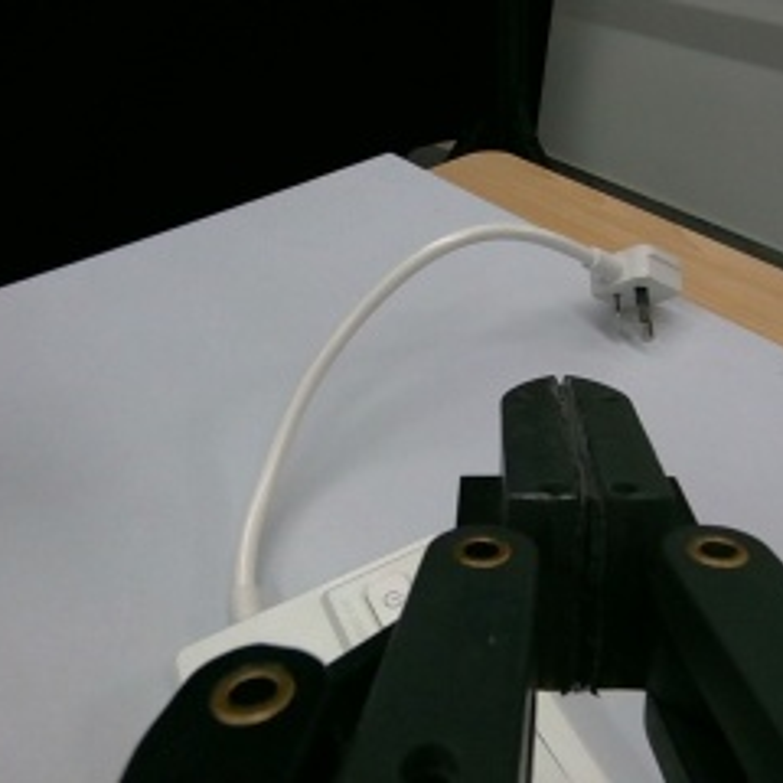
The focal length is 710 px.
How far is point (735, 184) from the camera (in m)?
1.461
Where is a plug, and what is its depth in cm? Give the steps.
Position in the image: (634, 275)
Endpoints: (613, 311), (664, 251)
Apparent size = √((664 - 613)² + (311 - 251)²) = 79 px
Real size ≈ 3.6 cm
Depth = focal length × real size / apparent size = 710 × 3.6 / 79 = 32.4 cm
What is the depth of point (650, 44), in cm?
144.3
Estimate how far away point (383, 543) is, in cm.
25.4
